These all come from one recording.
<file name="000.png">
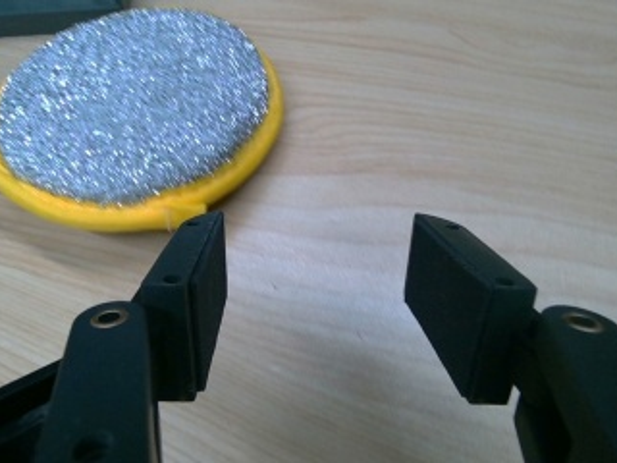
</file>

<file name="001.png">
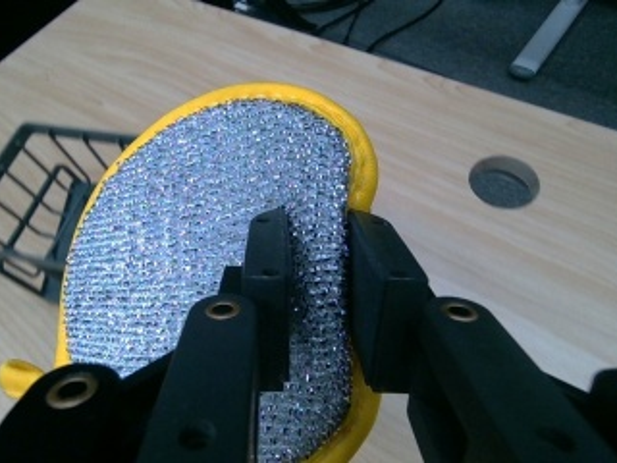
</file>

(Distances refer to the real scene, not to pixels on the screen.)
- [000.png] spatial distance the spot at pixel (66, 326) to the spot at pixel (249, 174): 8.6 centimeters
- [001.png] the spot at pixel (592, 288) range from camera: 28.4 centimeters
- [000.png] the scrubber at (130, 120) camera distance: 15.2 centimeters
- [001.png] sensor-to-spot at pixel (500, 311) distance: 28.0 centimeters
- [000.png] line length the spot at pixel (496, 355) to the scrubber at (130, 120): 14.0 centimeters
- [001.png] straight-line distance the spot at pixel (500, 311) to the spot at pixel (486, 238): 5.5 centimeters
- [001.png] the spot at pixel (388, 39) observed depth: 144.9 centimeters
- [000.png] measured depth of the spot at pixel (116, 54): 16.8 centimeters
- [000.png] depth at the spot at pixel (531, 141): 18.1 centimeters
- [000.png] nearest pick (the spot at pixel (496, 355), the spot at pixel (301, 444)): the spot at pixel (496, 355)
